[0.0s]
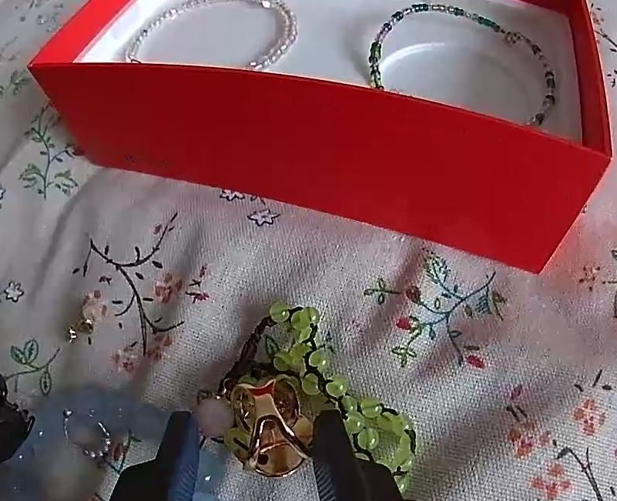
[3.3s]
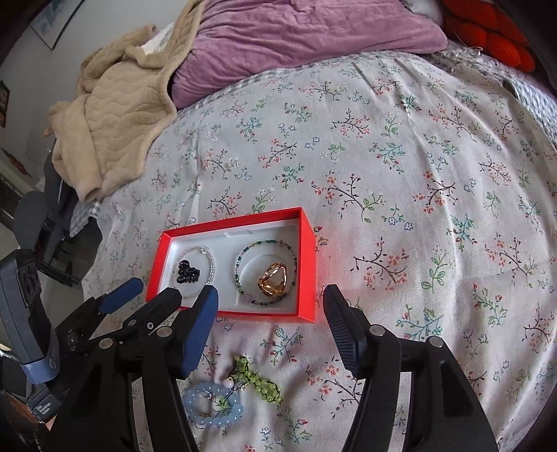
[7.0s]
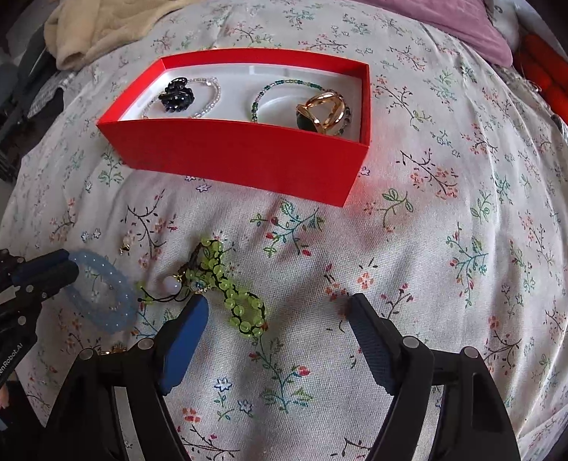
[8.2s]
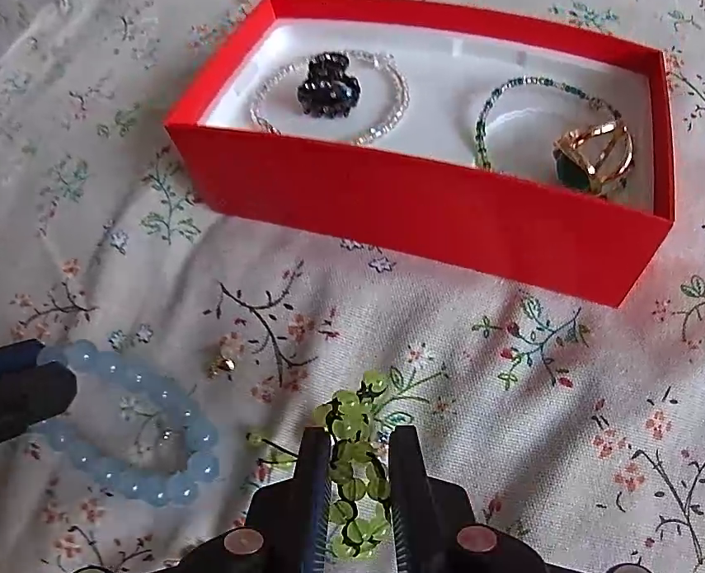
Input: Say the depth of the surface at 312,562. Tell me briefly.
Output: Looks like 3 in.
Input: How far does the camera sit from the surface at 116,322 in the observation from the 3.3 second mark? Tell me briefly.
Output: About 12 in.
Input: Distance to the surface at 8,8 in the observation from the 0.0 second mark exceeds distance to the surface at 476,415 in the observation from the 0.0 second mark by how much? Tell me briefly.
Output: That's about 7 in.
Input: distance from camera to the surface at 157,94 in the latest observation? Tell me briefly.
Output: That's 11 in.
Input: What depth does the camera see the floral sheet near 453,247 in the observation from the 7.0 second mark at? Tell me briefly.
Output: Roughly 5 in from the viewpoint.
